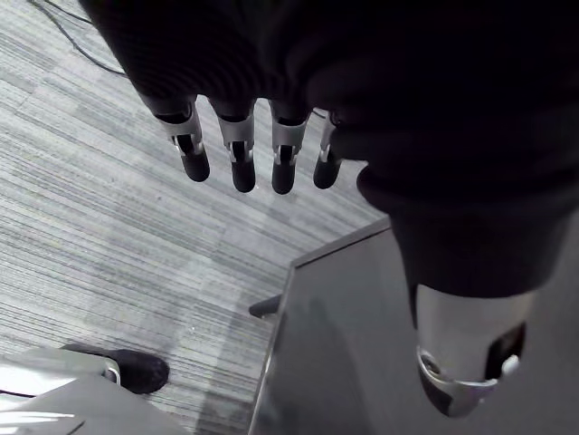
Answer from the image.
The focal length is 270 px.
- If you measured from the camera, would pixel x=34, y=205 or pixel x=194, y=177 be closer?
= pixel x=194, y=177
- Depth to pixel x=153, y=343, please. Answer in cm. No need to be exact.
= 55
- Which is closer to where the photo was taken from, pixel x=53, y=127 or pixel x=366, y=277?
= pixel x=366, y=277
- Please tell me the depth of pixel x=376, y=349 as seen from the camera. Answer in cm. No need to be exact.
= 21
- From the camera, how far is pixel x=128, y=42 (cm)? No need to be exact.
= 5
